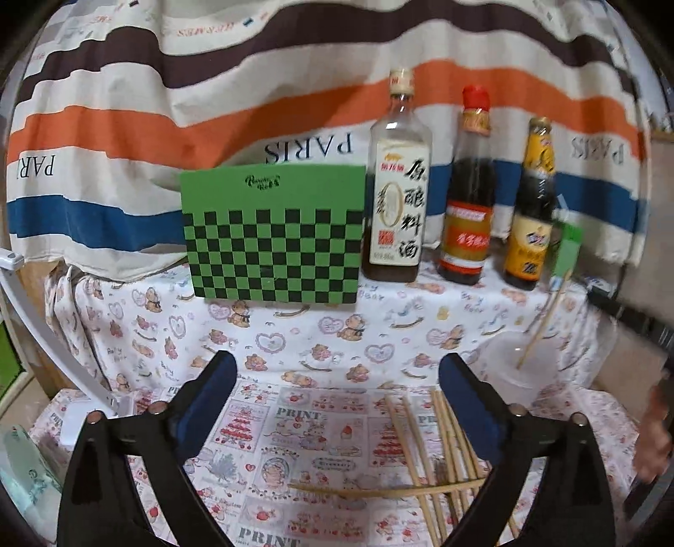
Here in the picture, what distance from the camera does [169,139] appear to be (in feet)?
0.768

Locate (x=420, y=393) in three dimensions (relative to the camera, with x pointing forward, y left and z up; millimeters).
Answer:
(322, -118, -156)

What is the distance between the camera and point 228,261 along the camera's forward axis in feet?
0.770

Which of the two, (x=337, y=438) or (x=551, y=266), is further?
(x=551, y=266)

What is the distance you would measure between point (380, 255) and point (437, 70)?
0.251 metres

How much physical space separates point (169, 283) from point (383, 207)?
273 mm

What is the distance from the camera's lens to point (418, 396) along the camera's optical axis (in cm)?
31.6

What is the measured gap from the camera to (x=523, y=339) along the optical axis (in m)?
0.288

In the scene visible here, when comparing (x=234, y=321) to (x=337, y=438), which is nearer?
(x=337, y=438)

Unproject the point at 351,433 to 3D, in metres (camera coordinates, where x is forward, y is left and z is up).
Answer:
(0.261, -0.018, -0.176)

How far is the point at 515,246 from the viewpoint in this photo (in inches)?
11.46

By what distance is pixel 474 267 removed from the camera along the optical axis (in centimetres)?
29.2

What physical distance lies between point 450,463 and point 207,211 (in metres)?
0.357

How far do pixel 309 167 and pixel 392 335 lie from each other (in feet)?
0.679

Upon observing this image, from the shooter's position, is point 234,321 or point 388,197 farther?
point 234,321

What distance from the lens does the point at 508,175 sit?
271 millimetres

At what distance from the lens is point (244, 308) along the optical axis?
0.924 feet

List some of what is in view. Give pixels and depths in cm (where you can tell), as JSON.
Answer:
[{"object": "green checkered box", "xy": [274, 236], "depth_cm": 22.5}, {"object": "single chopstick", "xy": [544, 322], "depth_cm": 26.3}, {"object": "clear plastic cup", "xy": [512, 366]}]
